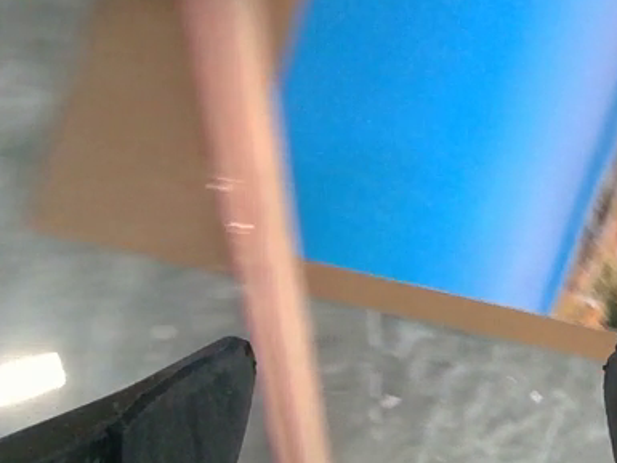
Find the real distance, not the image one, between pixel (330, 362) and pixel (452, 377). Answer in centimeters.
approx. 8.1 cm

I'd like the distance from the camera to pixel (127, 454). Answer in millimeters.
approx. 97 mm

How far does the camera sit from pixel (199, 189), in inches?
approx. 11.6 in

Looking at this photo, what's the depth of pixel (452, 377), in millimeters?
approx. 381 mm

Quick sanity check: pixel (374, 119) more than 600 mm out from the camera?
no

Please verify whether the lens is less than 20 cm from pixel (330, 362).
no

